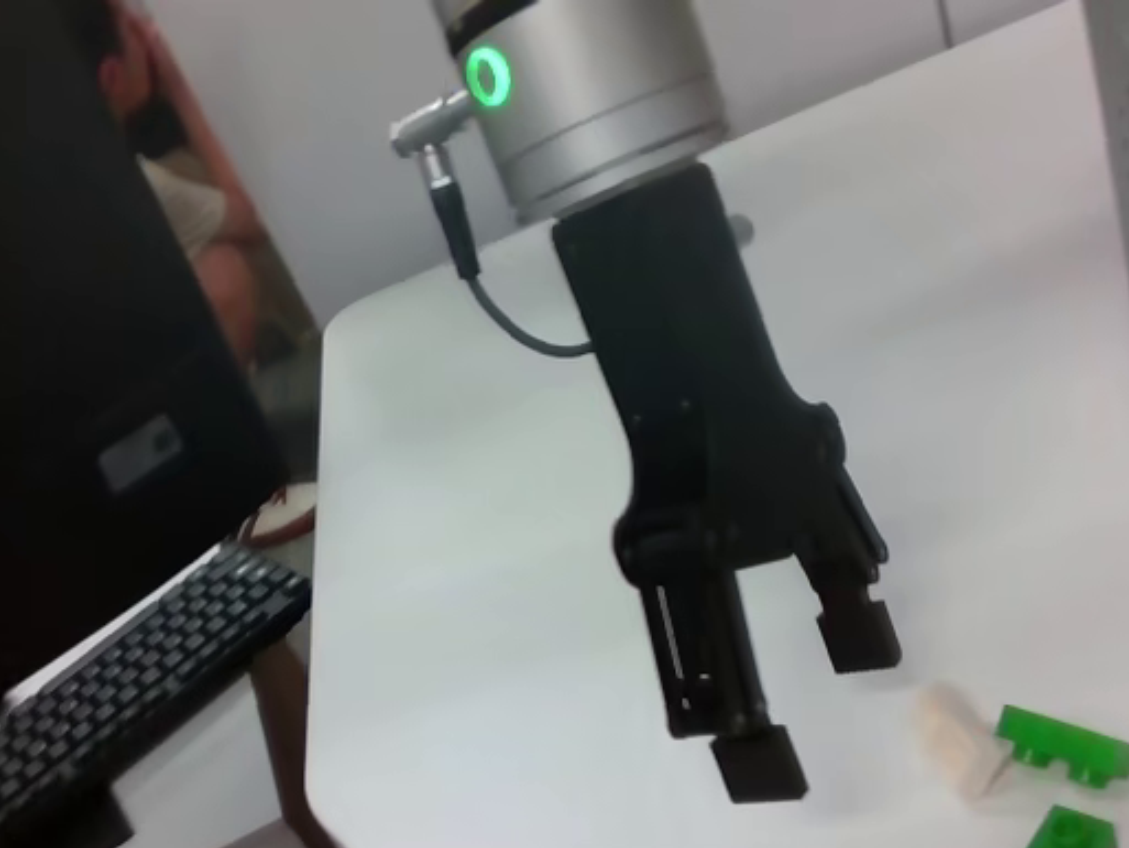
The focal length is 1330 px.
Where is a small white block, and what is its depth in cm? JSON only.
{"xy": [971, 758], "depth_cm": 37.1}
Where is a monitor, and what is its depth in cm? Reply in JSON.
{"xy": [3, 428], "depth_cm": 73.1}
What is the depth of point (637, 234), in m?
0.32
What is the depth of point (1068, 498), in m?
0.43
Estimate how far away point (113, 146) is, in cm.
70.6
